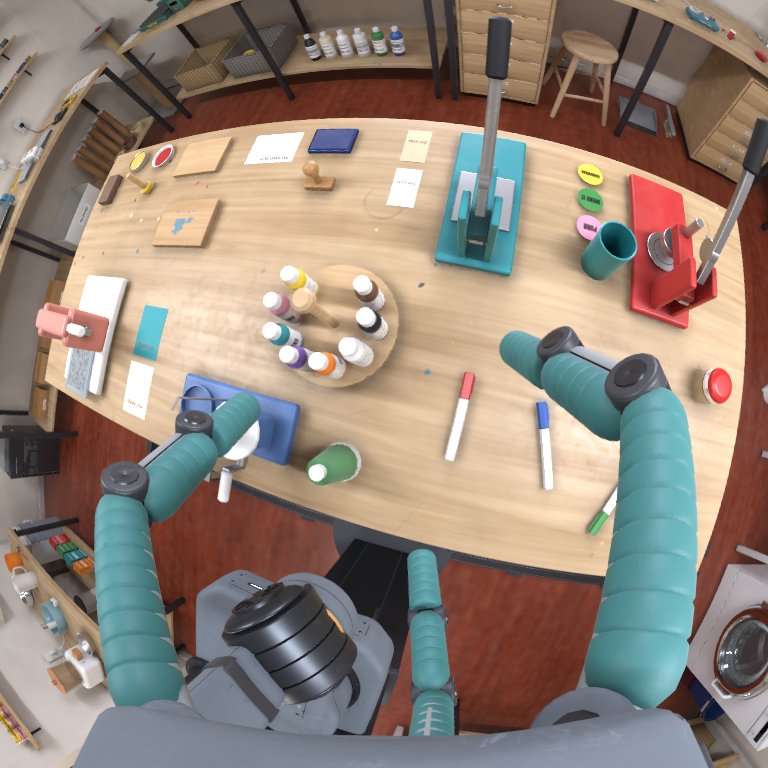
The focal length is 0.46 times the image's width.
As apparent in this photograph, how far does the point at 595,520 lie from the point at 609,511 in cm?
2.8

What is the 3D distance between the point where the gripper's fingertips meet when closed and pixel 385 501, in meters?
0.433

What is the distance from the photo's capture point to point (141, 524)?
0.230 feet

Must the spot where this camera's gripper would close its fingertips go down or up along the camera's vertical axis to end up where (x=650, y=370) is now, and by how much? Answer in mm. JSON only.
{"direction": "up", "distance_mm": 34}

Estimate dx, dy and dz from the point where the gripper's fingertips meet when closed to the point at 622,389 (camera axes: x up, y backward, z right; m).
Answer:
(0.030, 0.099, 0.047)

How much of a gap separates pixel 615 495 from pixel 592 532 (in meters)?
0.072

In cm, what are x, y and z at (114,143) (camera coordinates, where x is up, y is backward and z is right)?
(174.4, -163.7, -195.4)

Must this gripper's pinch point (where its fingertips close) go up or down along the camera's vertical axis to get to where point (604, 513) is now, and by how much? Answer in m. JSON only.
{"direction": "down", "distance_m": 0.182}

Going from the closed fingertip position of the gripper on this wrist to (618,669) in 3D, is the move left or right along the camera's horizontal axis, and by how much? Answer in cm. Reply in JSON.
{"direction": "right", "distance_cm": 2.5}

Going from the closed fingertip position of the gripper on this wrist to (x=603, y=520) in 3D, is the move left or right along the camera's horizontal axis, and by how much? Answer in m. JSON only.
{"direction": "right", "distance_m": 0.356}

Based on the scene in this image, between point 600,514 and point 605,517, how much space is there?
11mm

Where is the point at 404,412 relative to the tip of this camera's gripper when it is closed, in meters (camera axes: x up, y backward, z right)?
(-0.015, -0.407, 0.028)

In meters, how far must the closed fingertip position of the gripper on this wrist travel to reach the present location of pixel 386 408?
0.412

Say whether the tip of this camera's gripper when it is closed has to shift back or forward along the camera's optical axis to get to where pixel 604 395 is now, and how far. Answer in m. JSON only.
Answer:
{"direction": "back", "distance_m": 0.093}

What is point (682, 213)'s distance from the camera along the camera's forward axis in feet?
1.544

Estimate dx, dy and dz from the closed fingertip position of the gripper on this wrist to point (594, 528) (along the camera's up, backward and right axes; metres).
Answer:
(-0.207, -0.319, 0.341)

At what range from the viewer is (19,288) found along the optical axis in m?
1.511

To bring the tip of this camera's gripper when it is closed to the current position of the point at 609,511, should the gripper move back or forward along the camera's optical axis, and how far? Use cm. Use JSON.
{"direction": "forward", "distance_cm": 31.6}

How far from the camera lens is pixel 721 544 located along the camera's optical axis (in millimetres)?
1082

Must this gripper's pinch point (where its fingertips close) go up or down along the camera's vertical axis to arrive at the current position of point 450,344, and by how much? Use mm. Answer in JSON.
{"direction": "up", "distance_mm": 94}
